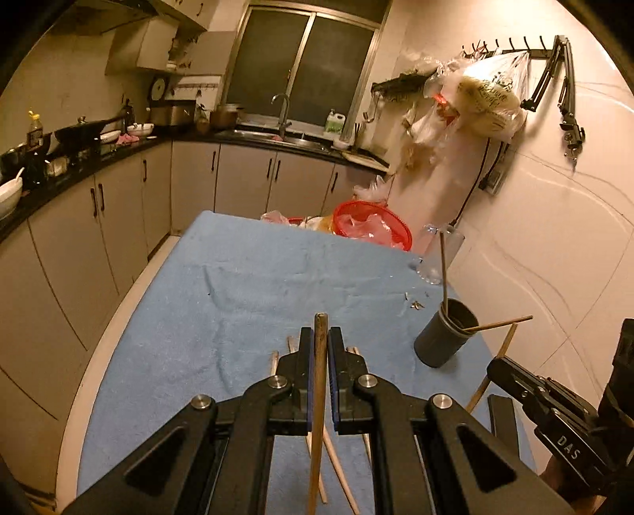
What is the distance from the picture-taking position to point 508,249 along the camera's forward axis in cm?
52.2

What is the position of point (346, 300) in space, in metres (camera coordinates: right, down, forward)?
(0.056, 0.053, 0.455)

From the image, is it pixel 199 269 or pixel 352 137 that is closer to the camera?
pixel 199 269

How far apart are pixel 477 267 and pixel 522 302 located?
8.23 inches

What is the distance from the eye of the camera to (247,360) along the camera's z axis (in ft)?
0.989

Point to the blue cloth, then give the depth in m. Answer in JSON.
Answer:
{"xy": [245, 300], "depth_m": 0.386}

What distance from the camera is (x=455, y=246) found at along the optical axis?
1.760 feet

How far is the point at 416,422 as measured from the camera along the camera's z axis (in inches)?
2.44

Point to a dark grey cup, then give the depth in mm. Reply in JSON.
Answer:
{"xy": [446, 335], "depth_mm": 332}

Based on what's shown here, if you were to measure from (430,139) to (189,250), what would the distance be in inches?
38.99

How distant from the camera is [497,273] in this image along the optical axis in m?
0.556

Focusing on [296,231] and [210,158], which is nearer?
[296,231]

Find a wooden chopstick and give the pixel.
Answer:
[319,380]

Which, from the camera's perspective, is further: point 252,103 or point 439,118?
point 252,103

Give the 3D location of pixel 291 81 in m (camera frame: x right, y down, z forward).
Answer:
(-0.206, -1.553, 1.526)

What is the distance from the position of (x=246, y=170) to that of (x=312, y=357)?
1.526 m

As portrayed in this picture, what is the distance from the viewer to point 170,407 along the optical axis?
0.212 meters

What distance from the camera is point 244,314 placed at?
0.362m

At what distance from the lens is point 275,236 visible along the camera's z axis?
0.569 m

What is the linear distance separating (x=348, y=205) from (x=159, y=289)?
81.9cm

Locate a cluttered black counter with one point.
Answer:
(98, 155)
